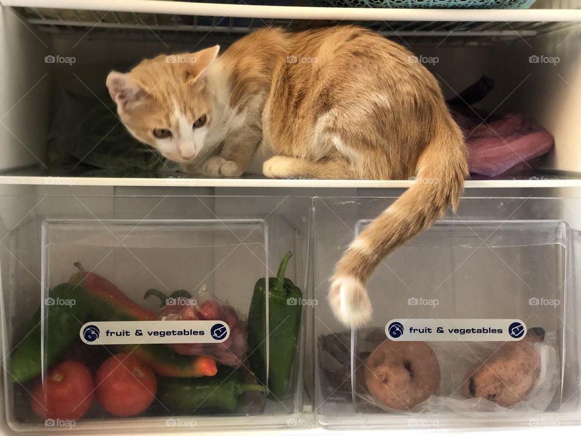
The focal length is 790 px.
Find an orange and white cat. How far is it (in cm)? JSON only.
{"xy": [307, 128], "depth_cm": 71.5}
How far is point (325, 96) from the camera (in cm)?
70.5
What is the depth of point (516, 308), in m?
0.726
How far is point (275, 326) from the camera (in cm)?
71.8
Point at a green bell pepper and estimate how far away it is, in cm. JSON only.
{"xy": [277, 329], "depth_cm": 71.8}
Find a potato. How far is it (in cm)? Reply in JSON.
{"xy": [506, 372], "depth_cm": 70.8}
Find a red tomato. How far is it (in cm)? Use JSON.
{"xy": [64, 392], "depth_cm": 68.6}
